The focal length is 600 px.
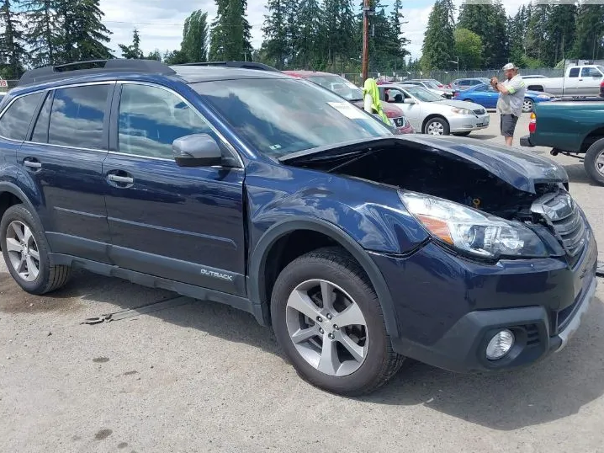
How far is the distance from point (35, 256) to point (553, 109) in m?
7.59

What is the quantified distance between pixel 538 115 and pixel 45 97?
7.20 metres

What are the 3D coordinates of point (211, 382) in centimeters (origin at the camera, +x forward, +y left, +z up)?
(360, 55, -94)

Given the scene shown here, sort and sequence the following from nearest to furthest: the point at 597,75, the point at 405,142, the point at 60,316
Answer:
the point at 405,142 → the point at 60,316 → the point at 597,75

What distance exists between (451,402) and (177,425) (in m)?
1.49

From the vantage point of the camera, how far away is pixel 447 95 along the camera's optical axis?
30616 mm

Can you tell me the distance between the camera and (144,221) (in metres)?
4.02

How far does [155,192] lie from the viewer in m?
3.90

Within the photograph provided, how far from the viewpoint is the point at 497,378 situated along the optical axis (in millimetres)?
3518

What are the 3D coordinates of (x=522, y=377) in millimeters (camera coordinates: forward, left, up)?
(3506, -1289, -881)

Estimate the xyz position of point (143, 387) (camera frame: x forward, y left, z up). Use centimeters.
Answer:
(357, 95, -97)

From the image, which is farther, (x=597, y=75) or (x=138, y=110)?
(x=597, y=75)

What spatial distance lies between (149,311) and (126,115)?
1.57m

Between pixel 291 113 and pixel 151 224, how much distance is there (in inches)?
48.0

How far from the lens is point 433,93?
17483 millimetres

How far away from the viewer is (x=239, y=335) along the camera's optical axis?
168 inches

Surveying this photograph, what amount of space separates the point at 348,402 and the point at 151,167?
1954 millimetres

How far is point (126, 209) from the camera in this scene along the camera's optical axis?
4.10 meters

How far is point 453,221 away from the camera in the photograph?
2.89 m

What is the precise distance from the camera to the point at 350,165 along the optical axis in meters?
3.92

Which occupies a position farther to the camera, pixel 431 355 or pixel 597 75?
pixel 597 75

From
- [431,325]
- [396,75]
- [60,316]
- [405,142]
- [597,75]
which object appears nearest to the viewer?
[431,325]
